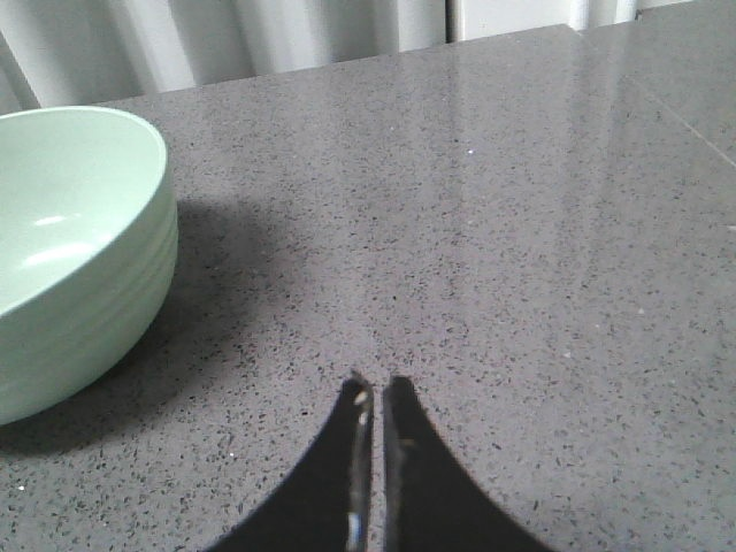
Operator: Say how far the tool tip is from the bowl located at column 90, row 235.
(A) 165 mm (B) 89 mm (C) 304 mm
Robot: (C)
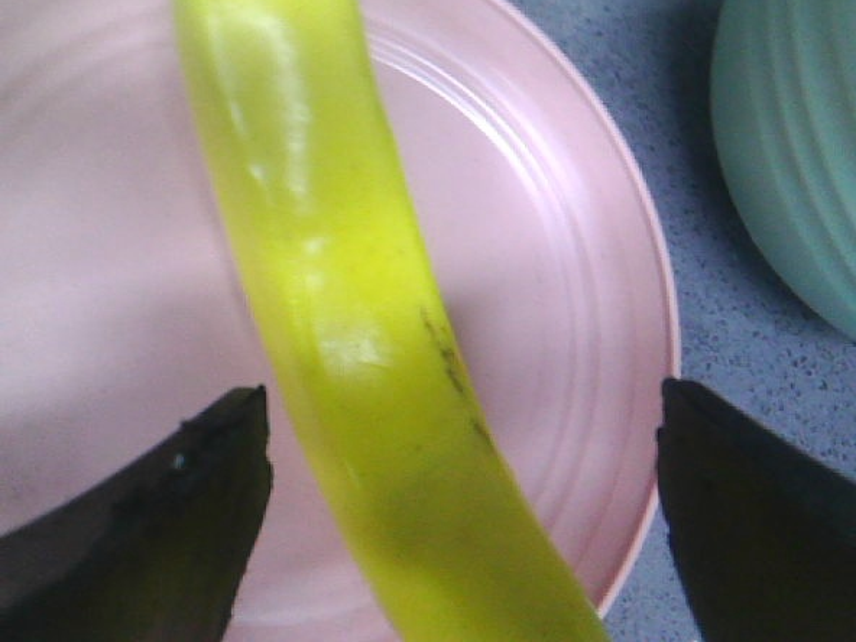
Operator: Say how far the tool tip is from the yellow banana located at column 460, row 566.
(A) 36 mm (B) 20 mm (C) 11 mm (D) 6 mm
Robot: (A)
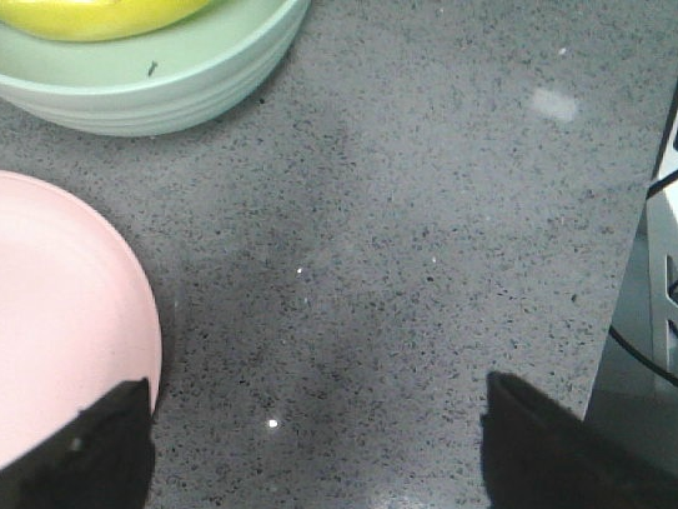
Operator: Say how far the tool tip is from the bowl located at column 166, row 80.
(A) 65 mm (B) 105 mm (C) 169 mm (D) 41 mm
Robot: (C)
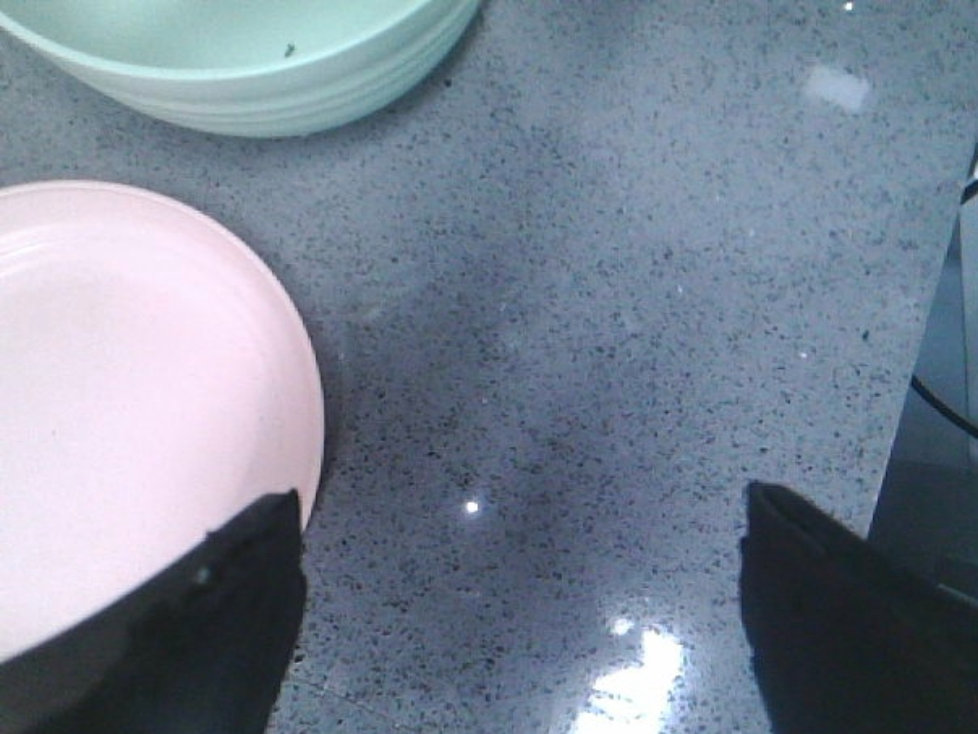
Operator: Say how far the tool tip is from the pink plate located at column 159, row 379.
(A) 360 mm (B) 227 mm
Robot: (B)
